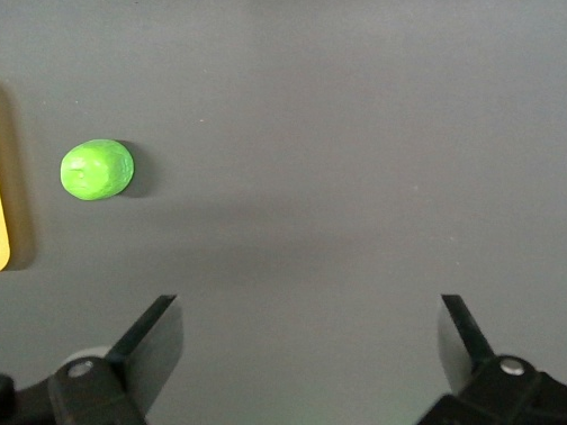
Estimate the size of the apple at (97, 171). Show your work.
True span ≈ 7.4 cm
Edge pixels: (97, 139), (97, 199)
Span in the image = 199 − 139 = 60 px
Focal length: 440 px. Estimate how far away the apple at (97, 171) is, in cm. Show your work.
Distance from the camera = focal length × true span / span in the image = 440 × 7.4 / 60 = 54.3 cm
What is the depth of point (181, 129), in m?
0.57
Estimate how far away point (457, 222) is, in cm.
58.6
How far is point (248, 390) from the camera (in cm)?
64.3
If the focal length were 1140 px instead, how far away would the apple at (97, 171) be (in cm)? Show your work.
Distance from the camera = focal length × true span / span in the image = 1140 × 7.4 / 60 = 140.6 cm
